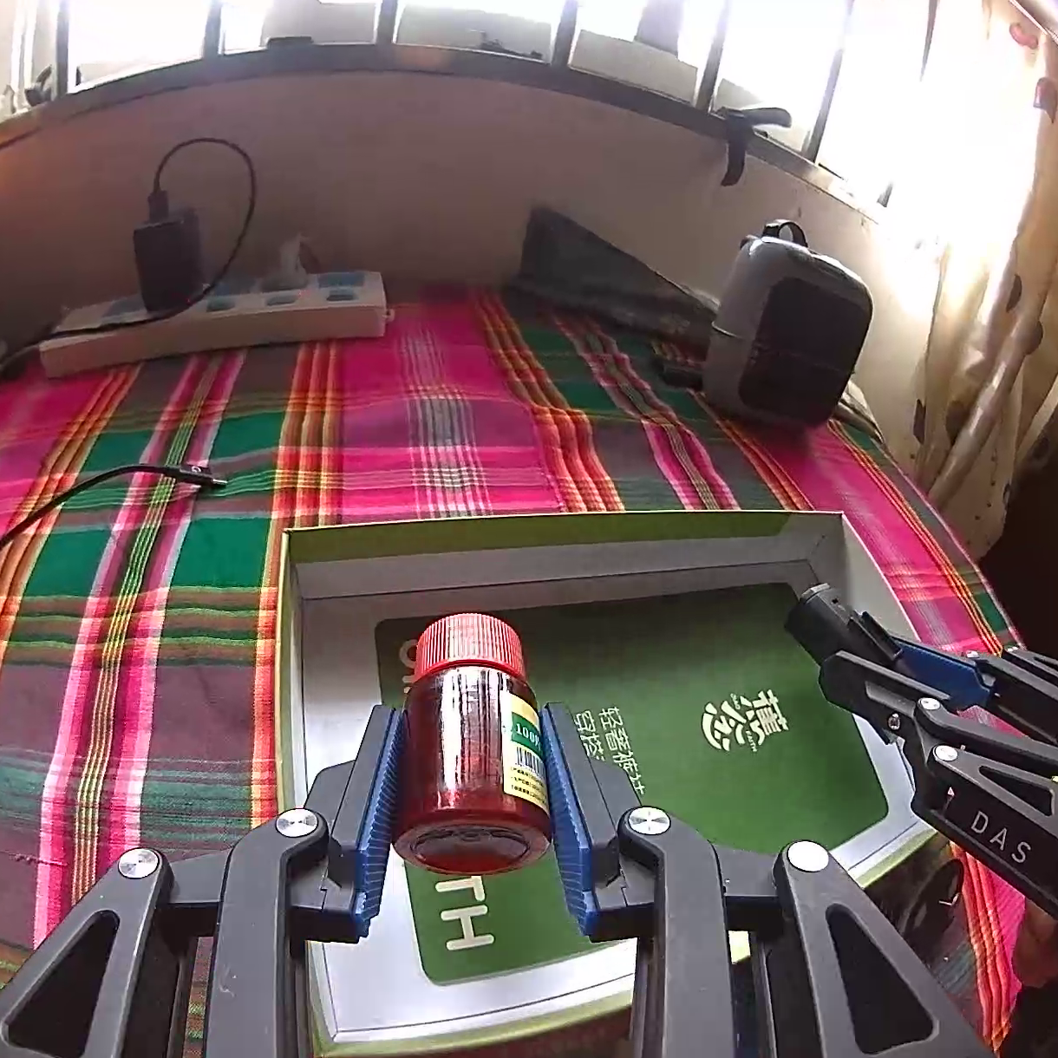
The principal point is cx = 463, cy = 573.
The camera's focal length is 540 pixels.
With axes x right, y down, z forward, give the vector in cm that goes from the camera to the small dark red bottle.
(0.1, 3.7, 9.2)
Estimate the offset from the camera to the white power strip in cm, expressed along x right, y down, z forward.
(-8.3, -18.2, 30.9)
